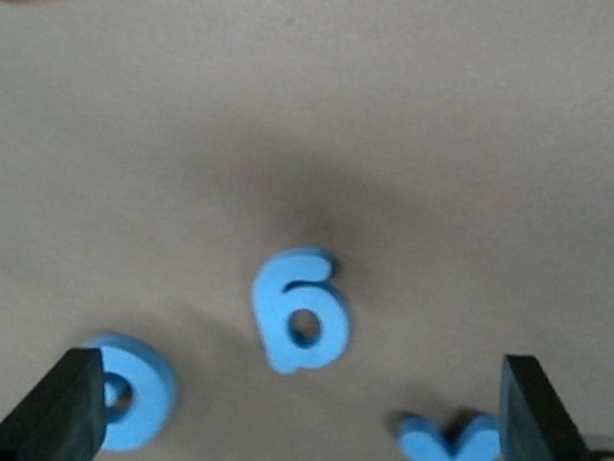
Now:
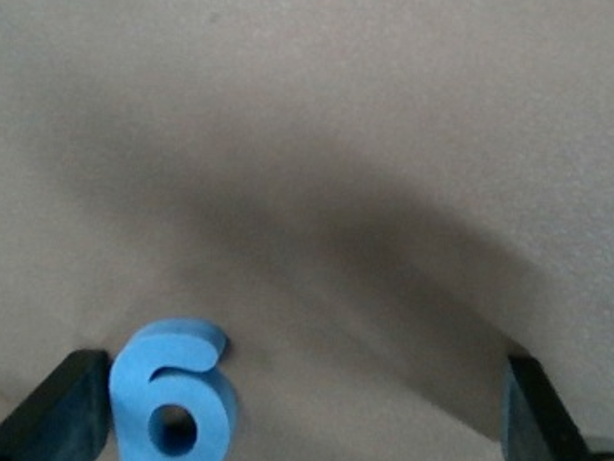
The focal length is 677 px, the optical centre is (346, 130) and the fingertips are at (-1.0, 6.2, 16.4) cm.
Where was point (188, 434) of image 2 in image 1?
[316, 330]
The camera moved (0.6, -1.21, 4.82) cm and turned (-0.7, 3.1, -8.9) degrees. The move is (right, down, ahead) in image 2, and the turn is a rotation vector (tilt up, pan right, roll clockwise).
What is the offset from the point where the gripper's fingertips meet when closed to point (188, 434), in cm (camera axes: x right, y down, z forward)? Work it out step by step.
In image 1: (316, 330)
Lens distortion: small
Without the rotation = (316, 330) rotated by (0.7, -3.1, 8.9) degrees = (249, 312)
Shift in y = 312 - 434 = -122 px
Pixels from centre = 312 - 130 = 182 px
Depth = (focal length · move down - pixels from centre · move ahead) / shift = (677 · (-1.21) - 182 · 4.82) / (-122) = (-819.17 - 877.24) / (-122) = -1696.41 / (-122) = 13.9 cm
Right of the camera = (x - centre x) · depth / focal length = (188 - 346) · 13.9 / 677 = -3.2 cm
Down from the camera = (y - centre y) · depth / focal length = (434 - 130) · 13.9 / 677 = 6.2 cm
Offset = (right, down, depth) - fingertips = (-3.2, 6.2, 13.9) - (-1.0, 6.2, 16.4) = (-2.2, 0.0, -2.5) cm
Would closing now pinch that exact spot? maybe
